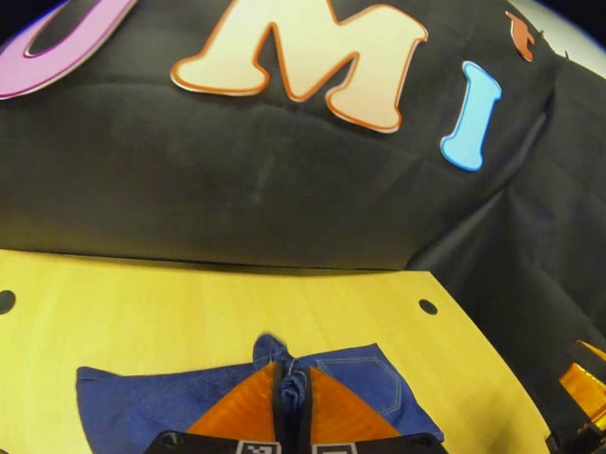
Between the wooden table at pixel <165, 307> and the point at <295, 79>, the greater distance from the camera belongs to the wooden table at pixel <165, 307>.
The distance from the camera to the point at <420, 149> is 44.9 cm.
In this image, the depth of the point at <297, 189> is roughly 42.1 cm.
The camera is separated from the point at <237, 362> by 31.2 cm.
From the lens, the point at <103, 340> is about 26.0 cm away.
